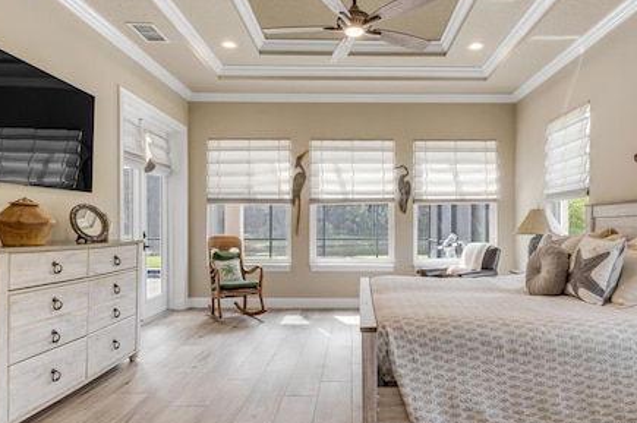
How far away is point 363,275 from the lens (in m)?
5.71

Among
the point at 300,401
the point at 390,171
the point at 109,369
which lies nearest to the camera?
the point at 300,401

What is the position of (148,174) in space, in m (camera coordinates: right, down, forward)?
(-1.92, -0.41, 5.36)

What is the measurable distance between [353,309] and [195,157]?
278 cm

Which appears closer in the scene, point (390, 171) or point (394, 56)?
point (394, 56)

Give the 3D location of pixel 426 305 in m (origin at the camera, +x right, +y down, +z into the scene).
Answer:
(0.60, 0.51, 2.40)

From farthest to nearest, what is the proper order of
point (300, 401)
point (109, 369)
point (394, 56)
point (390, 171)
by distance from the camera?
point (390, 171) → point (394, 56) → point (109, 369) → point (300, 401)

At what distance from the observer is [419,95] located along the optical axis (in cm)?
561

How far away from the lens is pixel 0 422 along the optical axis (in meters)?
2.27

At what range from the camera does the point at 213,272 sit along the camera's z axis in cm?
506

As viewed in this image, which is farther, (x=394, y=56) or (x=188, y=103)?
(x=188, y=103)

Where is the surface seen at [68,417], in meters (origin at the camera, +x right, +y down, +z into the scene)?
(-1.41, 1.17, 2.63)

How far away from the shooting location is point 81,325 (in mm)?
2914

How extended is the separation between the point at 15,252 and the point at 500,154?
16.7 ft

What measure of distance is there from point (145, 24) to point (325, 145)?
2490mm

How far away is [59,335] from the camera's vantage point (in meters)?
2.70

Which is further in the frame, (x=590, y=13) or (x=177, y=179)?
(x=177, y=179)

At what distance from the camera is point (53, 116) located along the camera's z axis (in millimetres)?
3258

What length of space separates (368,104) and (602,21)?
9.10 ft

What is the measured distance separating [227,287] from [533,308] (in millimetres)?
3516

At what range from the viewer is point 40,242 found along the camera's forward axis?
273 cm

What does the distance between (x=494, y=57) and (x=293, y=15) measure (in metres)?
2.09

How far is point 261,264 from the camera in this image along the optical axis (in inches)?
231
